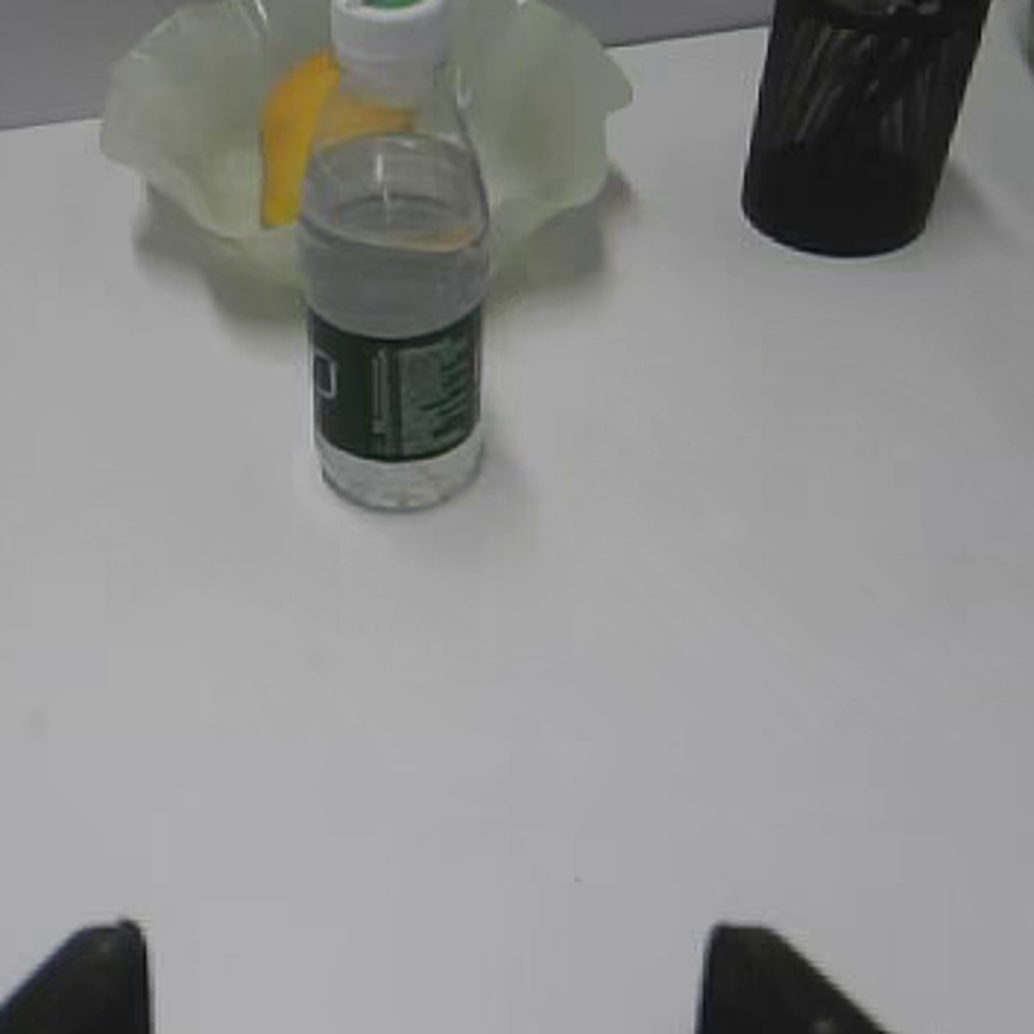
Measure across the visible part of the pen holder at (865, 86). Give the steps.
Actual span ≈ 7.5 cm
Edges: (758, 95), (951, 132)
Apparent span = √((951 − 758)² + (132 − 95)²) = 197 px
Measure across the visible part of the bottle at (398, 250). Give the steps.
Actual span ≈ 5.7 cm
Edges: (300, 250), (487, 250)
Apparent span = 487 − 300 = 187 px
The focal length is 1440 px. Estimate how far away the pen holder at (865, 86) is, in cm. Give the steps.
Depth = focal length × actual span / apparent span = 1440 × 7.5 / 197 = 54.8 cm
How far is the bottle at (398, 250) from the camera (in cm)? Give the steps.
Depth = focal length × actual span / apparent span = 1440 × 5.7 / 187 = 43.9 cm
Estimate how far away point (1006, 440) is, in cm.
51.7
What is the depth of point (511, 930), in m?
0.39
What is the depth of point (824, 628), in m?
0.46
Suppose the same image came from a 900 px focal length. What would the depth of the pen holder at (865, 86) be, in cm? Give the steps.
Depth = focal length × actual span / apparent span = 900 × 7.5 / 197 = 34.3 cm
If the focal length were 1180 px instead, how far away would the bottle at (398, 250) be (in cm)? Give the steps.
Depth = focal length × actual span / apparent span = 1180 × 5.7 / 187 = 36.0 cm
